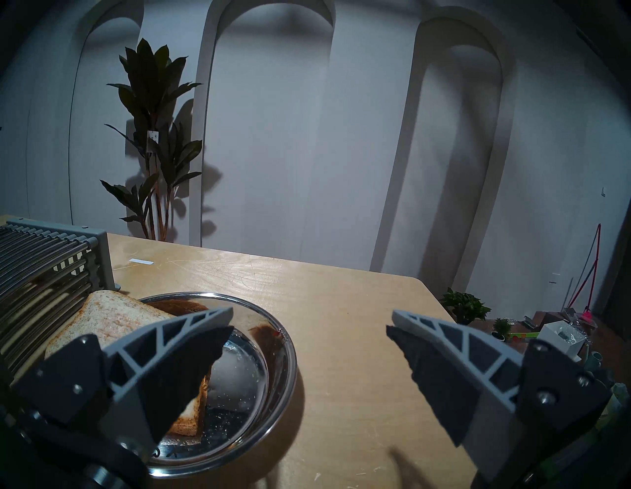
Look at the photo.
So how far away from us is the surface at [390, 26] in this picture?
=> 1.23 meters
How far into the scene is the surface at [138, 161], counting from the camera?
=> 1.47 meters
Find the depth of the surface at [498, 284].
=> 1.73 meters
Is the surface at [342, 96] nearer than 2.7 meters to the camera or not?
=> yes
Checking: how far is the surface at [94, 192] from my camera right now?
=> 1.71 meters
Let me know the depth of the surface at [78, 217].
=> 1.78 meters
